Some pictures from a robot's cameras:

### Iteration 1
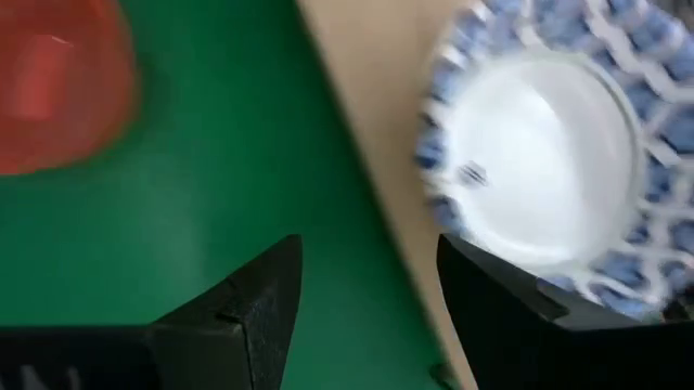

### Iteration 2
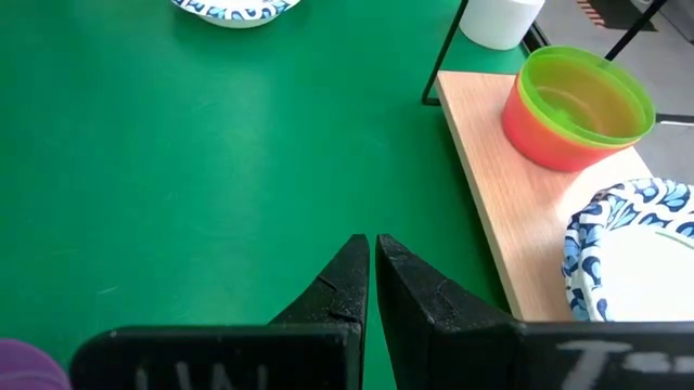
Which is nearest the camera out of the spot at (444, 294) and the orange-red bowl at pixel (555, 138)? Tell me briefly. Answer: It's the spot at (444, 294).
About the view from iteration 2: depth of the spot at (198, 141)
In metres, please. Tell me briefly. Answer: Looks like 0.348m.
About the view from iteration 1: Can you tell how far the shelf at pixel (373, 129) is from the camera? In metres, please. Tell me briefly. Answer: 0.199m, roughly.
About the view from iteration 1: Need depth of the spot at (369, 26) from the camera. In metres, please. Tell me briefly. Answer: Approximately 0.203m.
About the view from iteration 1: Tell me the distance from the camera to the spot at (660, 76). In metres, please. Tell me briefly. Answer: The camera is 0.182m from the spot at (660, 76).
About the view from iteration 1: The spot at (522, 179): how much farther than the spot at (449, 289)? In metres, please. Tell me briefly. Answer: The spot at (522, 179) is farther by 0.102m.
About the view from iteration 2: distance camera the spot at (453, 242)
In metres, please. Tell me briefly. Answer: That's 0.327m.
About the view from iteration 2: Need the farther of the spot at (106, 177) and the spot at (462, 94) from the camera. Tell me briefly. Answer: The spot at (462, 94), I'd say.
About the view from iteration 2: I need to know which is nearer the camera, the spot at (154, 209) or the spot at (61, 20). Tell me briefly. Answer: The closer one is the spot at (154, 209).
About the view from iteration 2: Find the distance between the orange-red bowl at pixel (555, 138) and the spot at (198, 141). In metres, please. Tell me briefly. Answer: Approximately 0.326m.
